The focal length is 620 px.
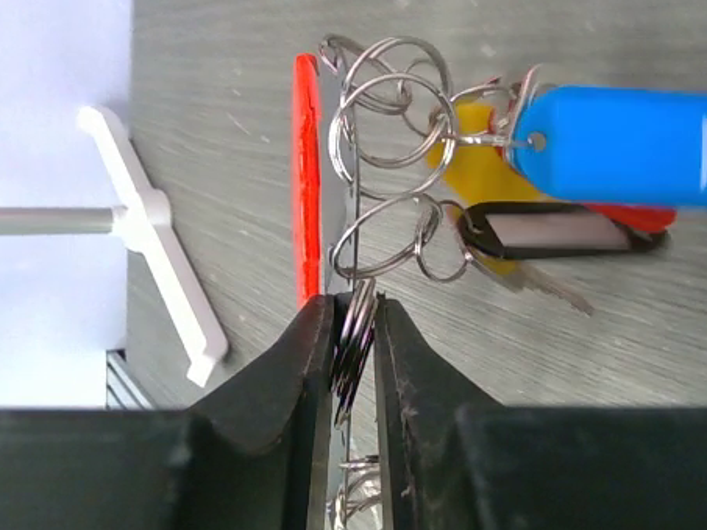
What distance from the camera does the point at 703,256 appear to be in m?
0.195

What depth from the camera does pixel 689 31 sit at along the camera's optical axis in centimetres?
19.1

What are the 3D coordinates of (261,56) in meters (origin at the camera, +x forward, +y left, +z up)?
(0.409, 0.062, 0.141)

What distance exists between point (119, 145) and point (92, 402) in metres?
0.338

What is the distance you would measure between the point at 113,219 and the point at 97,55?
0.738 ft

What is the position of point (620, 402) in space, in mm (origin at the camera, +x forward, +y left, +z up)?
(222, -97, -50)

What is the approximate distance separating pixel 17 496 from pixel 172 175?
0.549 metres

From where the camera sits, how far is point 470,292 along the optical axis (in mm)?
276

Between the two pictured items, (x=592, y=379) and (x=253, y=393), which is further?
(x=592, y=379)

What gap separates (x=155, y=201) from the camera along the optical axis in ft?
1.815

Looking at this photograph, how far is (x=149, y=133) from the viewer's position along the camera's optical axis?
1.954ft

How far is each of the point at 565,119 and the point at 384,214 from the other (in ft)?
0.558

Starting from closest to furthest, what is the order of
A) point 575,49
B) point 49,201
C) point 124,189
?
point 575,49 → point 124,189 → point 49,201

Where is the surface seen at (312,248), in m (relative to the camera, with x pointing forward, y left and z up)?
(0.189, 0.012, 0.005)

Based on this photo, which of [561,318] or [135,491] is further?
[561,318]

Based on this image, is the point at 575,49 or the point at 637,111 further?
the point at 575,49

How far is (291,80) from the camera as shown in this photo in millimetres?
382

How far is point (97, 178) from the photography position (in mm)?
693

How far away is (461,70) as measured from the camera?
0.269 m

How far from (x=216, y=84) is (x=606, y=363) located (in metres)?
0.360

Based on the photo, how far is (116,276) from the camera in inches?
29.07

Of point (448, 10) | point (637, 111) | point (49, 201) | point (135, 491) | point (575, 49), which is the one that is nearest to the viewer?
point (135, 491)

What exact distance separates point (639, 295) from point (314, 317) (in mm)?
138
